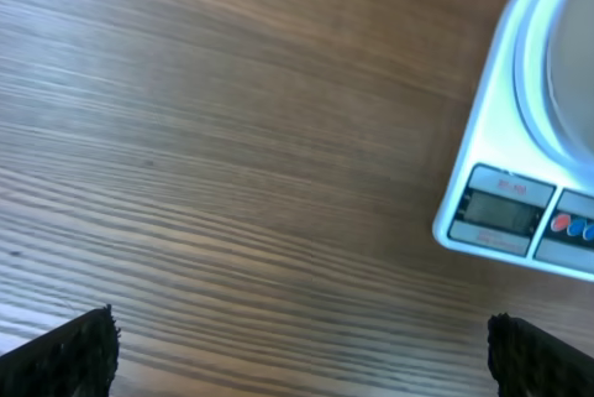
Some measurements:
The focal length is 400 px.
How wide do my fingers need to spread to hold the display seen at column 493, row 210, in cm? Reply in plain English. For the display seen at column 493, row 210, the width is 2.0cm.
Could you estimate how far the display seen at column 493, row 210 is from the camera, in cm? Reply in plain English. Relative to the camera, the display seen at column 493, row 210 sits at a depth of 27.2cm.
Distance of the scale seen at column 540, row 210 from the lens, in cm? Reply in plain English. The depth of the scale seen at column 540, row 210 is 27.8cm.
